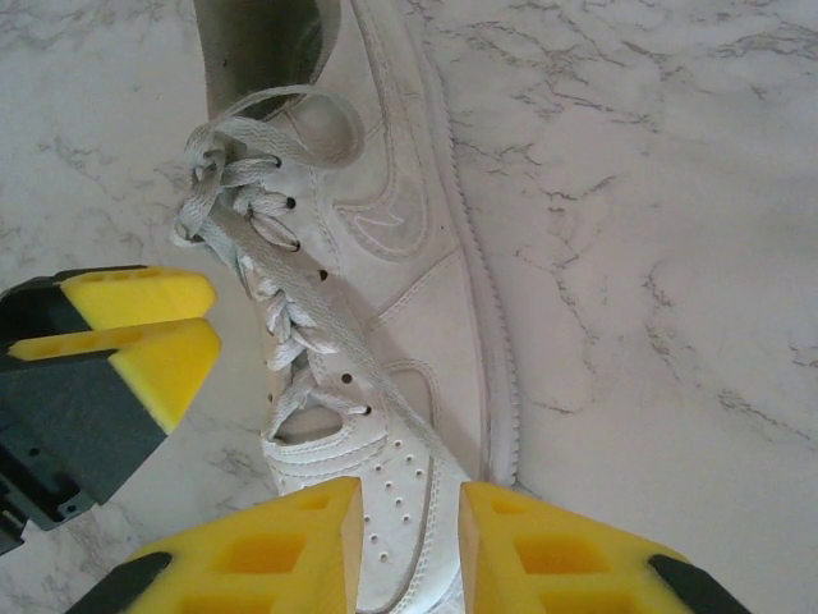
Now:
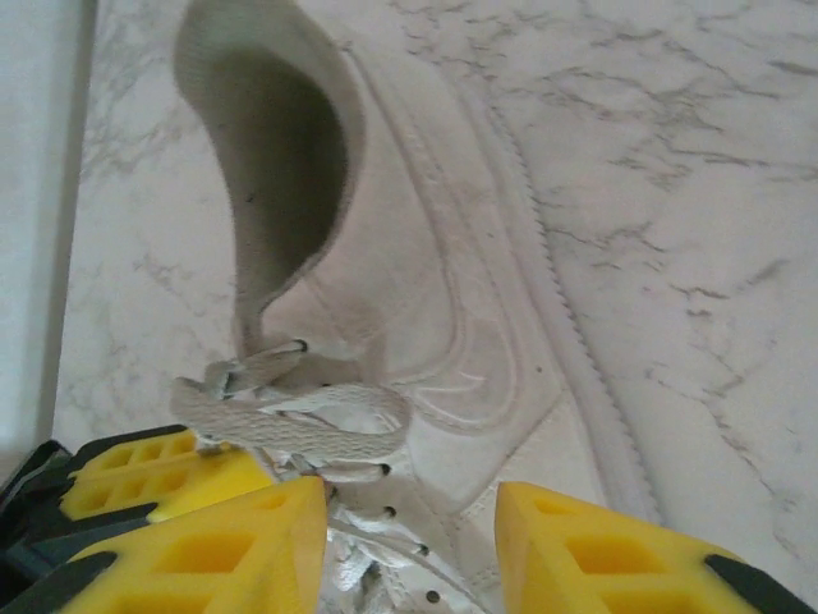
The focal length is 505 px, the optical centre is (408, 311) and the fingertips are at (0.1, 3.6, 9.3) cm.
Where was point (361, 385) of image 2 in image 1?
[316, 203]
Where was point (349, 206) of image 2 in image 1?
[323, 68]
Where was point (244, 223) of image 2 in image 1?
[218, 81]
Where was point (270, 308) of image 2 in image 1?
[255, 128]
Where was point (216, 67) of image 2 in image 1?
out of view
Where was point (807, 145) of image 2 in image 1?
[636, 100]
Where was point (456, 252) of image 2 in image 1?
[395, 124]
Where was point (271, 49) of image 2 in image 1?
out of view
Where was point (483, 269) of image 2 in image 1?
[412, 143]
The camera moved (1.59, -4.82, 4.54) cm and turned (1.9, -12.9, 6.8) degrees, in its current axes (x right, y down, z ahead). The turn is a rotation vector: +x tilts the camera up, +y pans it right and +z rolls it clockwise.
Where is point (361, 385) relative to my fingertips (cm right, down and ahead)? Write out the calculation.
In image 1: (316, 203)
Lens distortion: small
Corrected for the turn = (316, 203) rotated by (-1.9, 12.9, -6.8) degrees = (420, 227)
Disparity in y = 227 - 385 = -158 px
Pixels from centre = 227 - 311 = -84 px
Depth = (focal length * move down - pixels from centre * move ahead) / disparity = (505 * (-4.82) - (-84) * 4.54) / (-158) = (-2434.1 - (-381.36)) / (-158) = -2052.74 / (-158) = 13.0 cm
Right of the camera = (x - centre x) * depth / focal length = (361 - 408) * 13.0 / 505 = -1.2 cm
Down from the camera = (y - centre y) * depth / focal length = (385 - 311) * 13.0 / 505 = 1.9 cm
Offset = (right, down, depth) - fingertips = (-1.2, 1.9, 13.0) - (0.1, 3.6, 9.3) = (-1.3, -1.7, 3.7) cm
If I closed now, would that point be between the fingertips? no
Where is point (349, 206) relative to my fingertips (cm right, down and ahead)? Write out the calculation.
In image 1: (323, 68)
Lens distortion: small
Corrected for the turn = (323, 68) rotated by (-1.9, 12.9, -6.8) degrees = (411, 97)
Disparity in y = 97 - 206 = -109 px
Pixels from centre = 97 - 311 = -214 px
Depth = (focal length * move down - pixels from centre * move ahead) / disparity = (505 * (-4.82) - (-214) * 4.54) / (-109) = (-2434.1 - (-971.56)) / (-109) = -1462.54 / (-109) = 13.4 cm
Right of the camera = (x - centre x) * depth / focal length = (349 - 408) * 13.4 / 505 = -1.6 cm
Down from the camera = (y - centre y) * depth / focal length = (206 - 311) * 13.4 / 505 = -2.8 cm
Offset = (right, down, depth) - fingertips = (-1.6, -2.8, 13.4) - (0.1, 3.6, 9.3) = (-1.7, -6.4, 4.1) cm
If I closed now, would that point be between the fingertips? no
